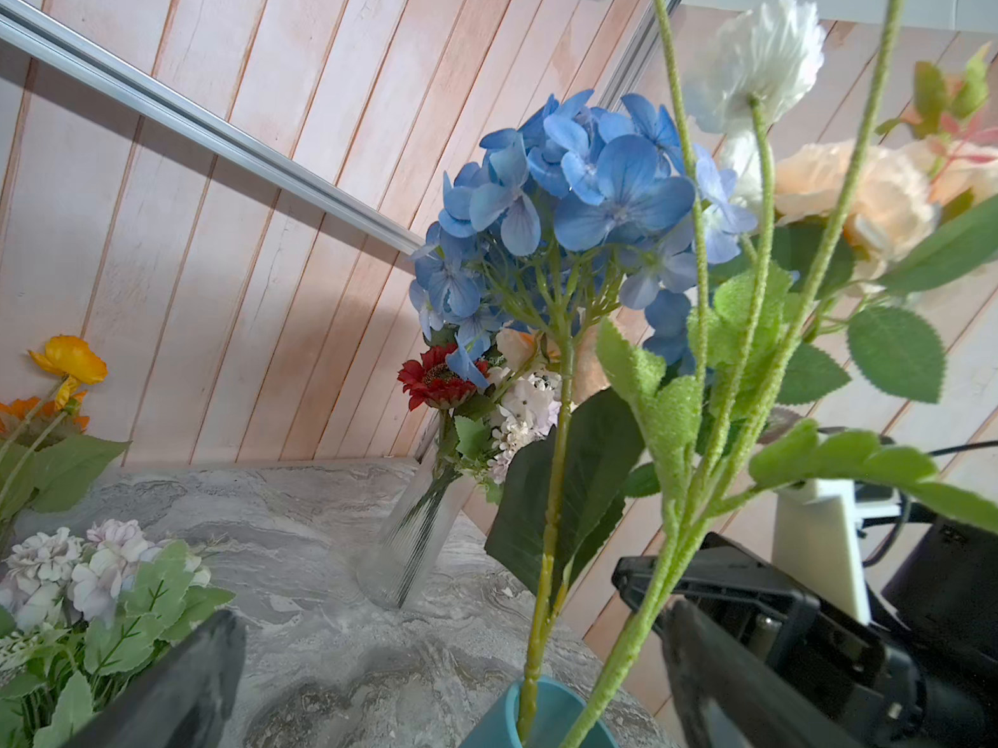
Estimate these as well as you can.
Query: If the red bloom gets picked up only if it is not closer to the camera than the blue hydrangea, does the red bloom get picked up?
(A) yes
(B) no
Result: A
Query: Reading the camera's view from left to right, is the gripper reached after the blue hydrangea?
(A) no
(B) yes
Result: A
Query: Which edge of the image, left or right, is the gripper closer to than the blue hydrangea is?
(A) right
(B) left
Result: B
